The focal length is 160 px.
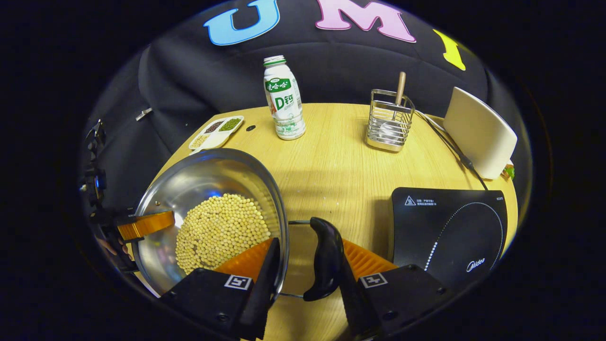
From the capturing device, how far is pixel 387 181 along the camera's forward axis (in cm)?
21.8

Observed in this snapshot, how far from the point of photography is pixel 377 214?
18.4 cm

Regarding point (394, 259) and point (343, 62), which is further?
point (343, 62)

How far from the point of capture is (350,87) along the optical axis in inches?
18.87

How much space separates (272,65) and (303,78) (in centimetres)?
33.5

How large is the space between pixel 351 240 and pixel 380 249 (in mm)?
41

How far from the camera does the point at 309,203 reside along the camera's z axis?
216 millimetres

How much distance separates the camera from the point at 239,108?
563mm

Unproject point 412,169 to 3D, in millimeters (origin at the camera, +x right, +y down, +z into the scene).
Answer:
(195, -11, 225)

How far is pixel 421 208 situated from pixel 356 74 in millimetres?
562

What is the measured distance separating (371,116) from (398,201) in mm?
189

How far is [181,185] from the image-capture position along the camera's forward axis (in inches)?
8.27

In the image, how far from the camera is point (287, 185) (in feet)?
0.802

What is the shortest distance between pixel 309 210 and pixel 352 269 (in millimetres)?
131

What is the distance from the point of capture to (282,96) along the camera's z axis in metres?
0.248

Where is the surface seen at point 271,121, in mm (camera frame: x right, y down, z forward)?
(-92, -175, 412)

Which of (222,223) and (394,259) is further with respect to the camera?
(222,223)

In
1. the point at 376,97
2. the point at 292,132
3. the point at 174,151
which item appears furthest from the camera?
the point at 174,151

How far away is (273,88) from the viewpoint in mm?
233

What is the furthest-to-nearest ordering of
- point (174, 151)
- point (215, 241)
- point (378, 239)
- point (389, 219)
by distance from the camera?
point (174, 151) > point (215, 241) > point (378, 239) > point (389, 219)

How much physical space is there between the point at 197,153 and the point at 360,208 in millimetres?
271

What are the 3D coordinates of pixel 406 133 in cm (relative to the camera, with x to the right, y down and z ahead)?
(18.8, -8.6, 22.3)

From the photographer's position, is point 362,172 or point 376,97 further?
point 376,97
